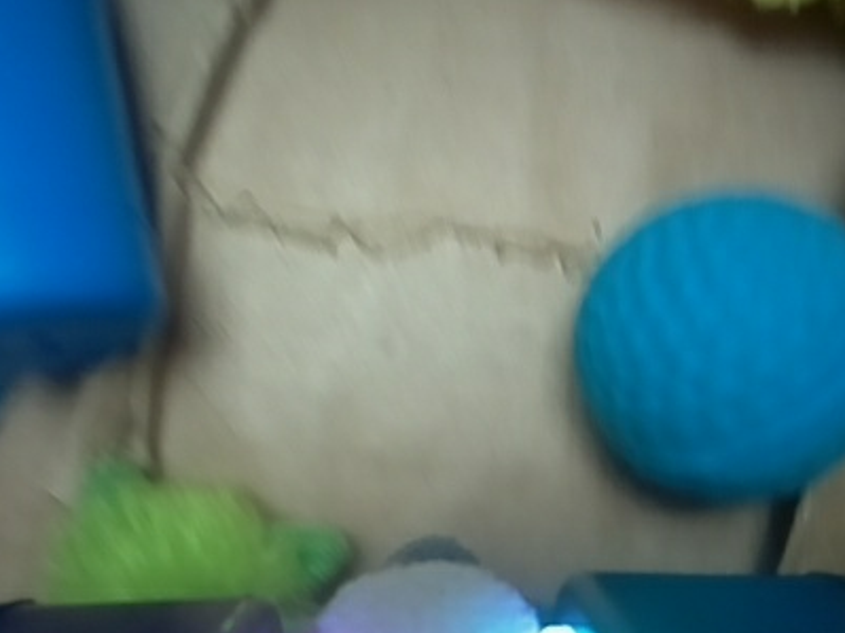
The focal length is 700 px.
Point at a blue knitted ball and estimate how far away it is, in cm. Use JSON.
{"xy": [740, 346], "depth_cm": 7.8}
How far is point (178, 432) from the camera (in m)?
0.118
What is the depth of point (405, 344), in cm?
11.7
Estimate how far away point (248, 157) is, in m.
0.118
